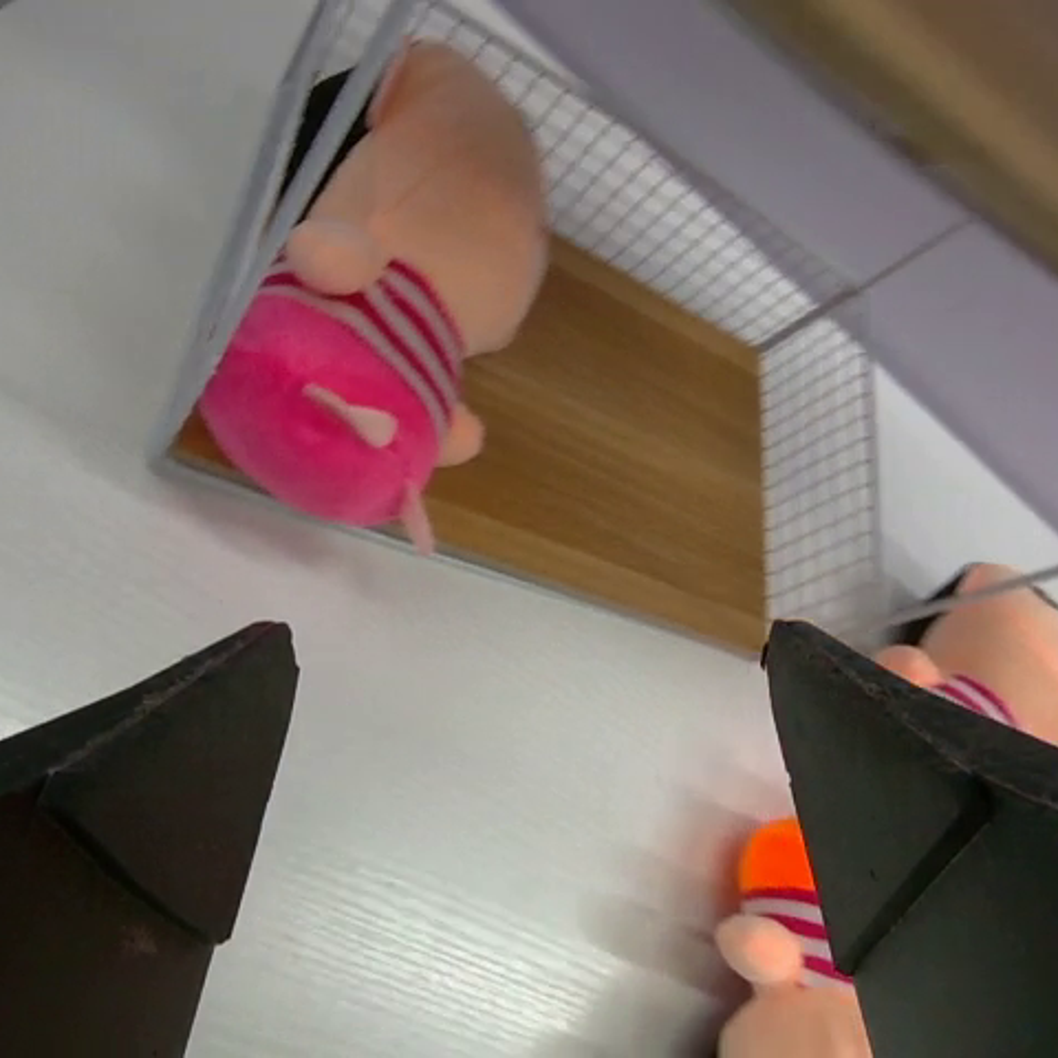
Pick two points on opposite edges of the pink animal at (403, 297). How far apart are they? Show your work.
Physical size ≈ 15.3 cm
Opposite edges: (298, 509), (504, 97)
Size in the image = √((504 − 298)² + (509 − 97)²) = 461 px
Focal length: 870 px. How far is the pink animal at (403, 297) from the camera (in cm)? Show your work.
Depth = focal length × physical size / size in the image = 870 × 15.3 / 461 = 28.9 cm
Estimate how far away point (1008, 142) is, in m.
0.167
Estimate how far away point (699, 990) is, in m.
0.362
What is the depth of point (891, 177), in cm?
52.1
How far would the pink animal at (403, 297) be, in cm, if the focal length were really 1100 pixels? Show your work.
Depth = focal length × physical size / size in the image = 1100 × 15.3 / 461 = 36.5 cm
